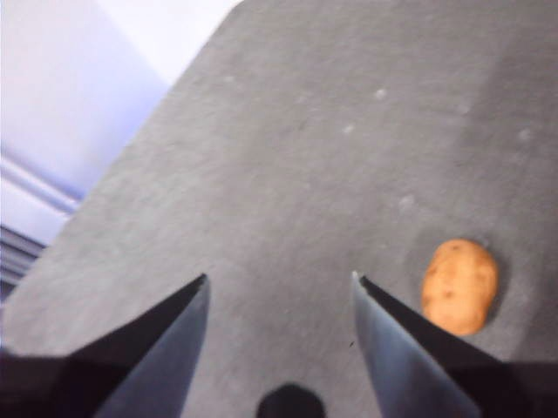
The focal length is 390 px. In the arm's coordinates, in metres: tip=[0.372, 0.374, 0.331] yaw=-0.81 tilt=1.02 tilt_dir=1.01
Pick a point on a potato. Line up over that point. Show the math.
Potato: pixel (459, 286)
Where the gripper would land: (402, 410)
Gap right in the picture ≈ 0.071 m
Gap up in the picture ≈ 0.088 m
Picture right, in the arm's axes = (cos(yaw), sin(yaw)) = (cos(-0.81), sin(-0.81)) = (0.689, -0.724)
Picture up, in the arm's axes = (-sin(yaw), cos(yaw)) = (0.724, 0.689)
Move = gap right × picture right + gap up × picture up = 0.071 × (0.689, -0.724) + 0.088 × (0.724, 0.689) = (0.113, 0.009) m
Goal = tip + move = (0.372, 0.374) + (0.113, 0.009) = (0.485, 0.383) m
Distance to move = √(0.113² + 0.009²) = 0.113 m
Lined up already (within 0.02 m)? 0.113 ≥ 0.02, so no
